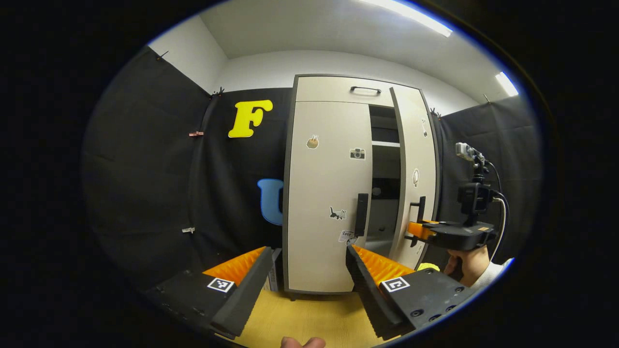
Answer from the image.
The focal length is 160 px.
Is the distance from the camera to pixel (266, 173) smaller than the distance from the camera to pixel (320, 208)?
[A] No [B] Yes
A
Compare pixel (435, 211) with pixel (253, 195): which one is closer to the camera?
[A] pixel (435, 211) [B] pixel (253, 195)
A
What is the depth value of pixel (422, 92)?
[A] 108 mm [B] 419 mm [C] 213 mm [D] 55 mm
B
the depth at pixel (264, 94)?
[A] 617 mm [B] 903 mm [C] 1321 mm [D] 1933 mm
B
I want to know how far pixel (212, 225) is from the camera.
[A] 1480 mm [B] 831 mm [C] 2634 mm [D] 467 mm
B
